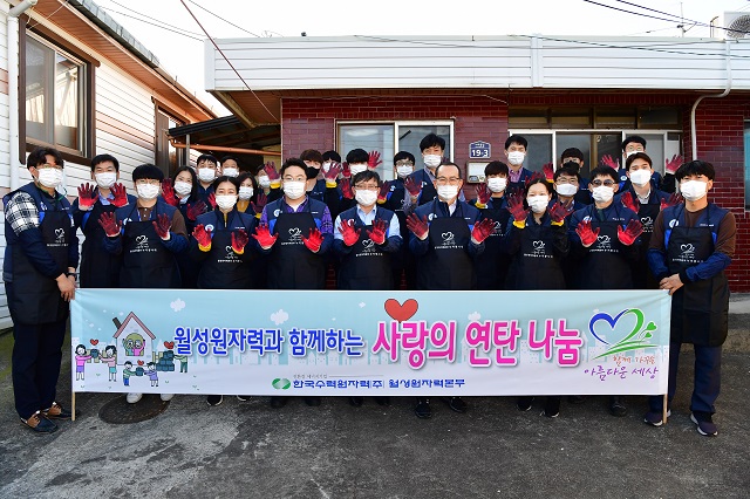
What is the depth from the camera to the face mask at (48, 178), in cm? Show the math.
Edges: (37, 177), (63, 177)
Actual size across the line of sight ≈ 16.4 cm
Size in the image = 63 - 37 = 26 px
Focal length ≈ 500 px
Depth = focal length × actual size / size in the image = 500 × 16.4 / 26 = 315.4 cm
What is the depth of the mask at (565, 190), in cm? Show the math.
Edges: (555, 188), (578, 188)
Actual size across the line of sight ≈ 18.0 cm
Size in the image = 578 - 555 = 23 px
Depth = focal length × actual size / size in the image = 500 × 18.0 / 23 = 391.3 cm
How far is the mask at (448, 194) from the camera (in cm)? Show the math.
Edges: (437, 192), (458, 192)
Actual size across the line of sight ≈ 14.4 cm
Size in the image = 458 - 437 = 21 px
Depth = focal length × actual size / size in the image = 500 × 14.4 / 21 = 342.9 cm
